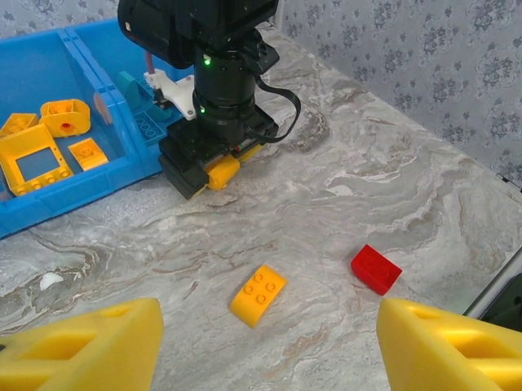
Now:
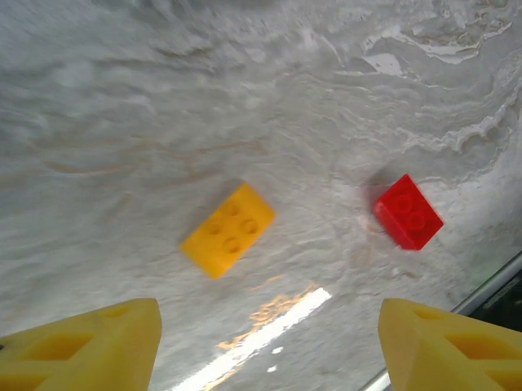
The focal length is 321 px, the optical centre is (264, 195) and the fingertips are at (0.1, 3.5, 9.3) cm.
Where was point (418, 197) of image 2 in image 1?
[378, 256]
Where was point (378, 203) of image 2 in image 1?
[354, 265]
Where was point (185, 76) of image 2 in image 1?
[224, 215]
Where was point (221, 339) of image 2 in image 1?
[264, 371]
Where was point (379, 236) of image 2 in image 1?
[364, 290]
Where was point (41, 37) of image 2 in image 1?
[149, 209]
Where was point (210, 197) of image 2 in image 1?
[245, 277]
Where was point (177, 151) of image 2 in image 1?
[223, 254]
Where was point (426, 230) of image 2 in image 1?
[391, 277]
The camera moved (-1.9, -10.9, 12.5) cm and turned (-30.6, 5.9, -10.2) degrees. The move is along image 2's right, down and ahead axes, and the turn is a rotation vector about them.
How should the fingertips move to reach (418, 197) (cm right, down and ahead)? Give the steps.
Match in image 1: (378, 256)
Lens distortion: small
Corrected for the turn = (378, 256) rotated by (30.6, -5.9, 10.2) degrees = (347, 98)
Parallax in y = 98 - 197 = -99 px
Pixels from centre = 98 - 195 = -97 px
Depth = (focal length · move down - pixels from centre · move ahead) / parallax = (321 · (-10.9) - (-97) · 12.5) / (-99) = (-3498.9 - (-1212.5)) / (-99) = -2286.4 / (-99) = 23.1 cm
Right of the camera = (x - centre x) · depth / focal length = (418 - 264) · 23.1 / 321 = 11.1 cm
Down from the camera = (y - centre y) · depth / focal length = (197 - 195) · 23.1 / 321 = 0.1 cm
From the fingertips = (right, down, depth) - fingertips = (11.1, 0.1, 23.1) - (0.1, 3.5, 9.3) = (11.0, -3.4, 13.8) cm
Would closing now pinch that exact spot? no
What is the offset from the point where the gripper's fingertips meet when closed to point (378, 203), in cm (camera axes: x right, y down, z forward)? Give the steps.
Match in image 1: (354, 265)
Lens distortion: small
Corrected for the turn = (354, 265) rotated by (30.6, -5.9, 10.2) degrees = (322, 102)
Parallax in y = 102 - 203 = -101 px
Pixels from centre = 102 - 195 = -93 px
Depth = (focal length · move down - pixels from centre · move ahead) / parallax = (321 · (-10.9) - (-93) · 12.5) / (-101) = (-3498.9 - (-1162.5)) / (-101) = -2336.4 / (-101) = 23.1 cm
Right of the camera = (x - centre x) · depth / focal length = (378 - 264) · 23.1 / 321 = 8.2 cm
Down from the camera = (y - centre y) · depth / focal length = (203 - 195) · 23.1 / 321 = 0.6 cm
From the fingertips = (right, down, depth) - fingertips = (8.2, 0.6, 23.1) - (0.1, 3.5, 9.3) = (8.1, -2.9, 13.8) cm
Would closing now pinch that exact spot? no
